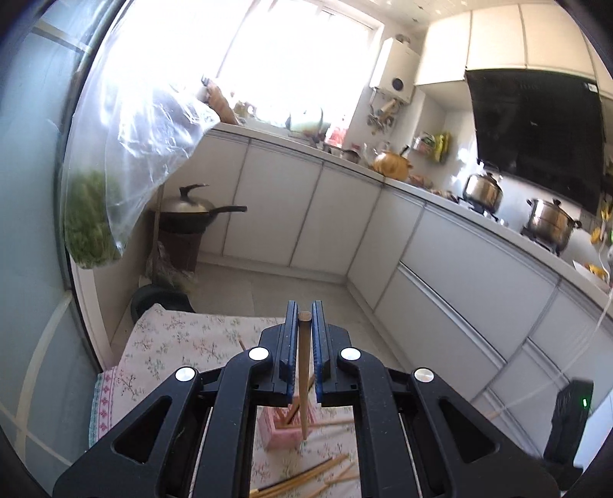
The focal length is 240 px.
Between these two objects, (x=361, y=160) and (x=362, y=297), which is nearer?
(x=362, y=297)

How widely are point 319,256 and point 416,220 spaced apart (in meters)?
0.625

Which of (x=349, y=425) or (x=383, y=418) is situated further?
(x=349, y=425)

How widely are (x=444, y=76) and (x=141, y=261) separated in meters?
2.026

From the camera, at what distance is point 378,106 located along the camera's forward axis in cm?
156.9

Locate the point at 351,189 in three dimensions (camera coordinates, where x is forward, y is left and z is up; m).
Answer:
(1.297, -0.257, 0.345)

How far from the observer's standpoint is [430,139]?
1.406 meters

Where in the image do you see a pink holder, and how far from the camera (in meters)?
[278,431], 0.274 meters

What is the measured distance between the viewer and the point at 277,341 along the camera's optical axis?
0.286 feet

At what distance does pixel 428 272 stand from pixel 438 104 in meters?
1.440

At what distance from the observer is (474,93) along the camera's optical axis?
0.899m

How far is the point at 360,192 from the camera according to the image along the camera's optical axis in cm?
131.7

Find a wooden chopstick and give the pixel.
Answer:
(304,375)

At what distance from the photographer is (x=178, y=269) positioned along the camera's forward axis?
0.928 m

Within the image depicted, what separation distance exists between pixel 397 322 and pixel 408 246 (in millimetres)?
373

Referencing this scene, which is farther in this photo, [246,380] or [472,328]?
[472,328]

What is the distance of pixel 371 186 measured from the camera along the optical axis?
4.321 feet

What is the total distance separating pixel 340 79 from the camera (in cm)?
152.0

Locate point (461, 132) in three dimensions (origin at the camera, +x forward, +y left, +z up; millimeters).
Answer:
(1333, -1163, 890)
